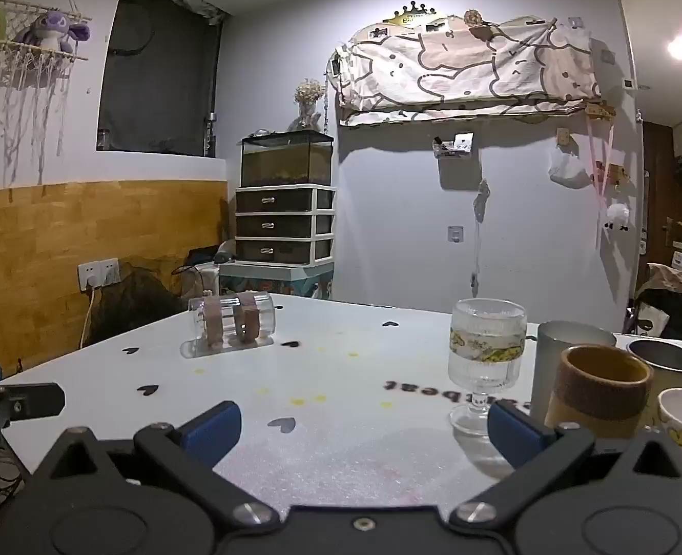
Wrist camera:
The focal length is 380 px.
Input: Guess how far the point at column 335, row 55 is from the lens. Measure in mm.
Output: It's roughly 1291 mm from the lens.
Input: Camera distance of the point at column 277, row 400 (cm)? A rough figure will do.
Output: 39 cm from the camera.
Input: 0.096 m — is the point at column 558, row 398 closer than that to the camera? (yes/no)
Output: no
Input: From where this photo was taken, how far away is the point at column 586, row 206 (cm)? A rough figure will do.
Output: About 103 cm.
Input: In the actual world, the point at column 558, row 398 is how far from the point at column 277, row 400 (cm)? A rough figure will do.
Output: Approximately 29 cm.
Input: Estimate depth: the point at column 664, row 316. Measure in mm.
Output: Depth: 893 mm.
